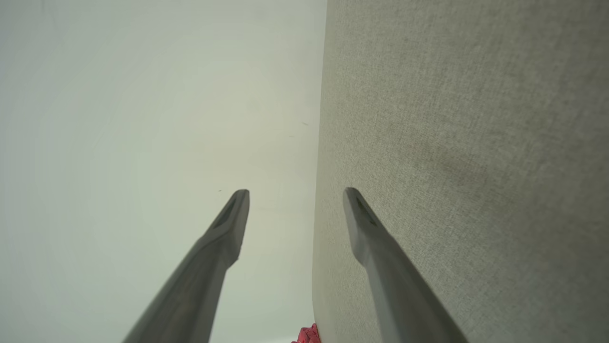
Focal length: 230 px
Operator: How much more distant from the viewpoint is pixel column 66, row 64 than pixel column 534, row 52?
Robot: 37.2 cm
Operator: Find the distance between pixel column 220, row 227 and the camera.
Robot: 8.8 cm
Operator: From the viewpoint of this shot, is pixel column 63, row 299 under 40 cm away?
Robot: no
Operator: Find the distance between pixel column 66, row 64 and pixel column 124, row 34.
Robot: 15.0 cm
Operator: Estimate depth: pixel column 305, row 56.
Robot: 51.3 cm
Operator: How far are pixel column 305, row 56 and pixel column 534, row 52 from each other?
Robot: 50.4 cm
